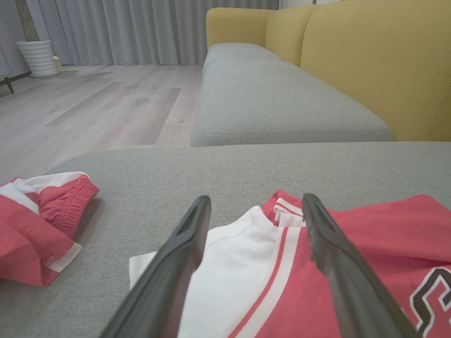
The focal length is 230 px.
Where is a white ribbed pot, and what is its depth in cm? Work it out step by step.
Pixel: (37, 53)
Edge pixels: (26, 61), (53, 54)
Size in pixels = sqrt((53 - 26)^2 + (61 - 54)^2) = 28 px
Actual size ≈ 28.1 cm
Depth = focal length * actual size / size in pixels = 230 * 28.1 / 28 = 230.8 cm
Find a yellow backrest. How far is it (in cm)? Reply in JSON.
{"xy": [439, 61], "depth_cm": 54.8}
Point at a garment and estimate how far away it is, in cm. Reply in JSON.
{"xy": [14, 220], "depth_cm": 17.9}
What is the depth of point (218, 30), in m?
2.45
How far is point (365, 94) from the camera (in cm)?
82.7
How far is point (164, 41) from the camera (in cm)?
319.8
